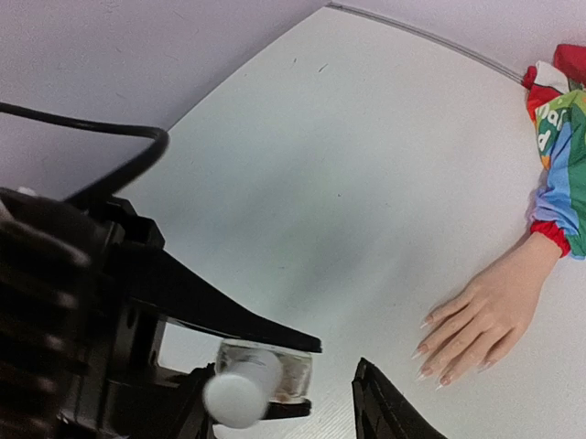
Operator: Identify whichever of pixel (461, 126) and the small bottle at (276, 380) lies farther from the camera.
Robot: pixel (461, 126)
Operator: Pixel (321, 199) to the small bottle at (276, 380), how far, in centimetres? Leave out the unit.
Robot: 32.6
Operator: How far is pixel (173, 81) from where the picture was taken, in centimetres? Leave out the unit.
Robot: 51.4
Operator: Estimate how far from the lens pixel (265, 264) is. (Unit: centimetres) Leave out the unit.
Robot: 39.2
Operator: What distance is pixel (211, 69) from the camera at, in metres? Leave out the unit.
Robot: 0.556
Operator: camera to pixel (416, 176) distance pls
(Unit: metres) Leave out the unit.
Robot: 0.390
